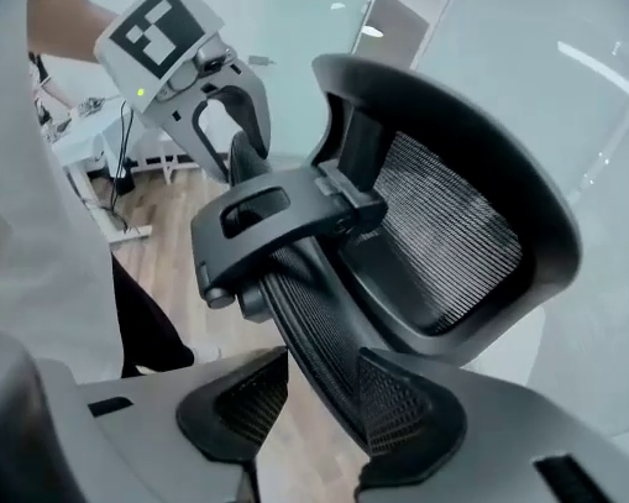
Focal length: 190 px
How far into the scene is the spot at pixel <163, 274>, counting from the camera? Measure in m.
Around 0.856 metres.
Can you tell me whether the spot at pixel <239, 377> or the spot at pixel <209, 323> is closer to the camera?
The spot at pixel <239, 377>.
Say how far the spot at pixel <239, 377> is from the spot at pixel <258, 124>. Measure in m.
Around 0.222 metres.
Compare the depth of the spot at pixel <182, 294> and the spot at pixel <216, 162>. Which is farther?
The spot at pixel <182, 294>.
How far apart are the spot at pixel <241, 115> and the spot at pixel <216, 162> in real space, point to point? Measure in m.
Around 0.062 metres.
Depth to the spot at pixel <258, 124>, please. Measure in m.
Around 0.176 metres.
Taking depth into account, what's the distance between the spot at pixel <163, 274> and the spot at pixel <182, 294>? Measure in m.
Around 0.173 metres.
